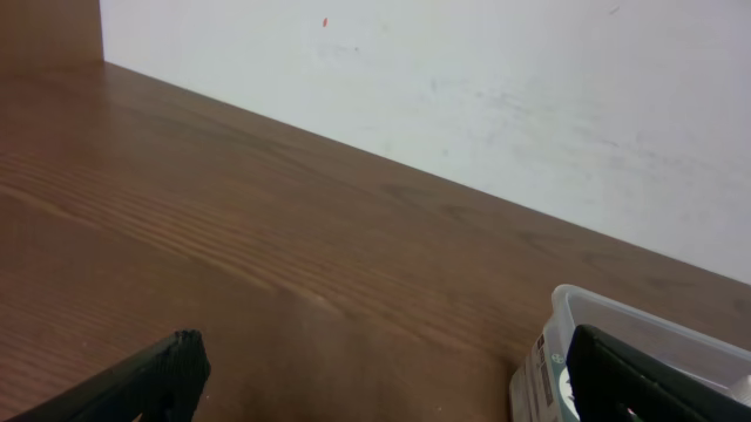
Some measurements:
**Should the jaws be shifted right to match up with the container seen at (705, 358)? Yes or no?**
yes

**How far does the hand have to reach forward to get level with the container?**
Around 13.4 cm forward.

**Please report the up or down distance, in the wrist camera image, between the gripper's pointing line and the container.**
You need 14.9 cm down.

